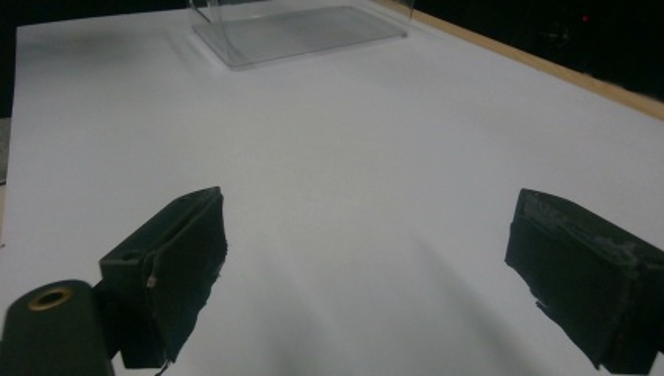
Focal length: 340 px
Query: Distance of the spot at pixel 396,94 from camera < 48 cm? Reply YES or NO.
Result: YES
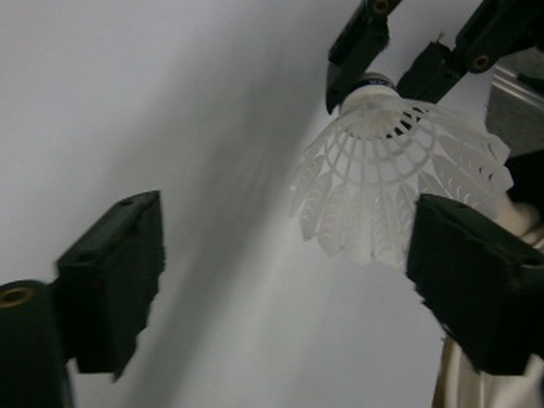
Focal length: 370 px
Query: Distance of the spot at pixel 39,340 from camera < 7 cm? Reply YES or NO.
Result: YES
